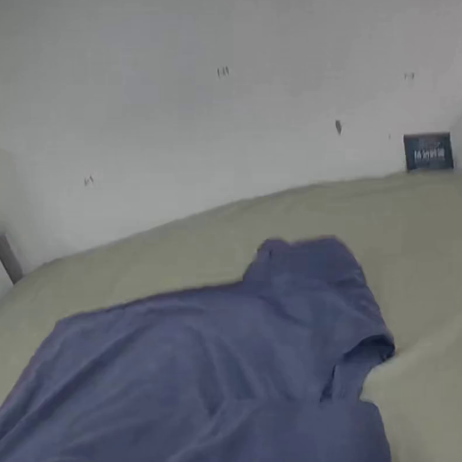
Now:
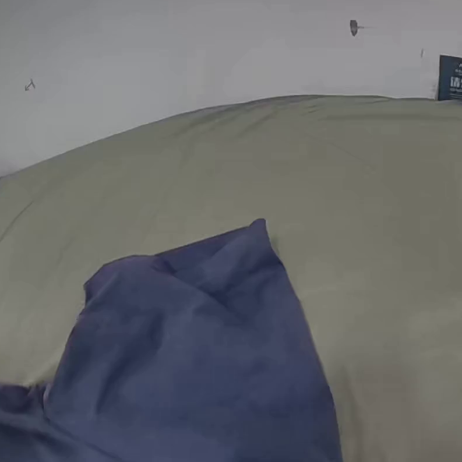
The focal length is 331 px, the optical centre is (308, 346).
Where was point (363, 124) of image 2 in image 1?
[357, 200]
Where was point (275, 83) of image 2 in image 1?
[288, 177]
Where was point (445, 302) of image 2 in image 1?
[408, 271]
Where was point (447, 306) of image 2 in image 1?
[409, 273]
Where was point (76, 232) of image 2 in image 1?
[189, 274]
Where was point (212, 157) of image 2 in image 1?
[267, 230]
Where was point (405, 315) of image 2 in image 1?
[390, 278]
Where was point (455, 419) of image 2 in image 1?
[416, 305]
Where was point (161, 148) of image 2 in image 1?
[224, 228]
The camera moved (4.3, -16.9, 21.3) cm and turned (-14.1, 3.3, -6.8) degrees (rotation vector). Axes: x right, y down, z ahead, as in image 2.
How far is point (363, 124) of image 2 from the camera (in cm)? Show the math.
In image 1: (357, 200)
Lens distortion: too large to triangulate
Depth: about 44.4 cm
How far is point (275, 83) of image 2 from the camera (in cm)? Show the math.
In image 1: (288, 177)
Lens distortion: too large to triangulate
Depth: about 66.2 cm
